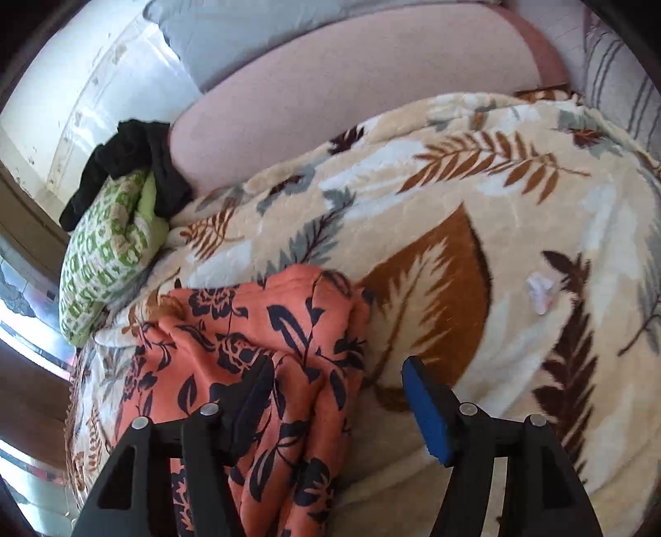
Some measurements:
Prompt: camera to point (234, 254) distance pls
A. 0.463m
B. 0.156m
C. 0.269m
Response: C

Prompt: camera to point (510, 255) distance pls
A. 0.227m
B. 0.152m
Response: B

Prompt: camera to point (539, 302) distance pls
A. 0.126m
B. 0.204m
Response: A

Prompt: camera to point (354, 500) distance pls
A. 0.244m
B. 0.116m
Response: B

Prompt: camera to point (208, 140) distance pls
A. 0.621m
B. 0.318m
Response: B

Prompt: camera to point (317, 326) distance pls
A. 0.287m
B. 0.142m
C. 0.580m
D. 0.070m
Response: B

